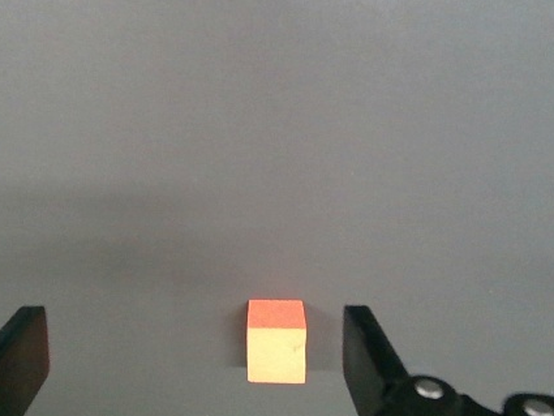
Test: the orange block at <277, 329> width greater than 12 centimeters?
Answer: no
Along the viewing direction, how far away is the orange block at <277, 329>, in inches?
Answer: 20.4 inches
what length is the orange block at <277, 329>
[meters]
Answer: 0.084 meters
